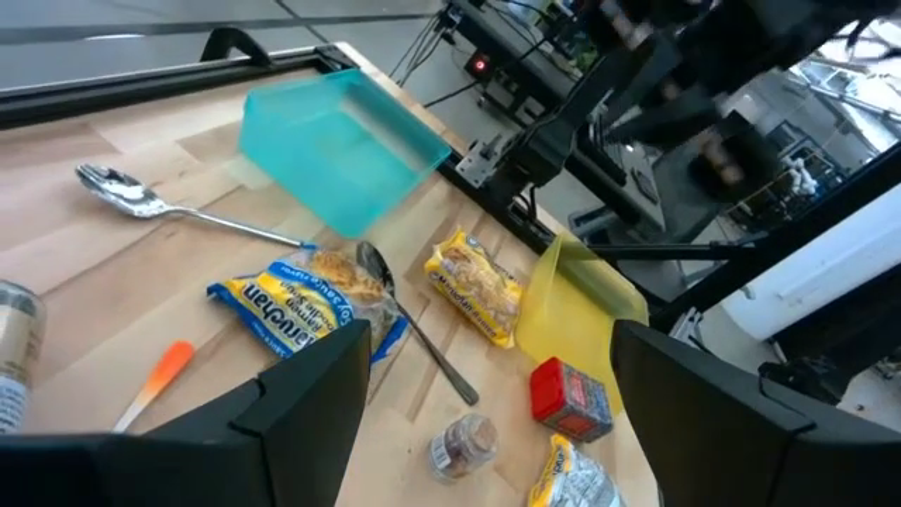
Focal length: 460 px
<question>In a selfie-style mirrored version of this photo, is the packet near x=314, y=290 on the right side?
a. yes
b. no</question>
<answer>a.</answer>
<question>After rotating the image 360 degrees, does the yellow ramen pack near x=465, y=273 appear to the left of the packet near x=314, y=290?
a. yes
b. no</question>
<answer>b.</answer>
